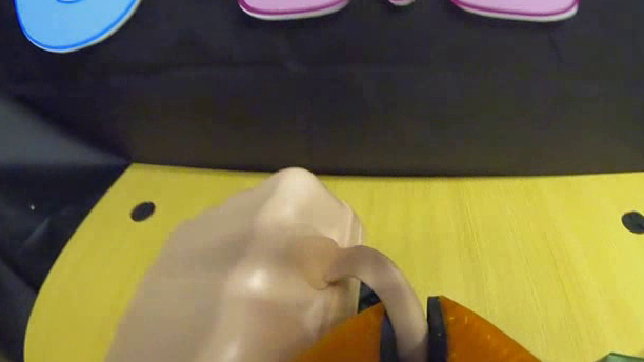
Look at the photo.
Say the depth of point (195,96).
about 446 millimeters
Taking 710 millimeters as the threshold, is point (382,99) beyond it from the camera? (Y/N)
N
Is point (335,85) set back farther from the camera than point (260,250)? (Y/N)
Y
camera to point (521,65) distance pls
about 309 millimeters
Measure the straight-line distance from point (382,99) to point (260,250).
about 295 millimeters
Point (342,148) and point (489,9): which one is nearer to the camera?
point (489,9)
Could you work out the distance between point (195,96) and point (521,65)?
about 430 millimeters
